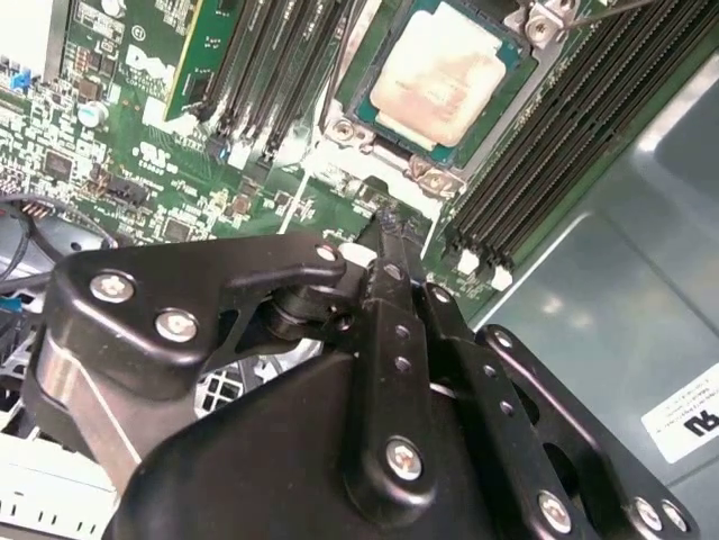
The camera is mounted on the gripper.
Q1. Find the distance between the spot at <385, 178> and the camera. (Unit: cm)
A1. 20 cm.

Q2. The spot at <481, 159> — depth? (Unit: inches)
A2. 8 in.

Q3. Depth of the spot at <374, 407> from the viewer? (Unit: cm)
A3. 7 cm.

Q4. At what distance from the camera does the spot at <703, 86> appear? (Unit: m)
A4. 0.18 m.

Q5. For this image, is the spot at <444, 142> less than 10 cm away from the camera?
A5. No.

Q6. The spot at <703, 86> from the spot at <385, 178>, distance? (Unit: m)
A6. 0.13 m.

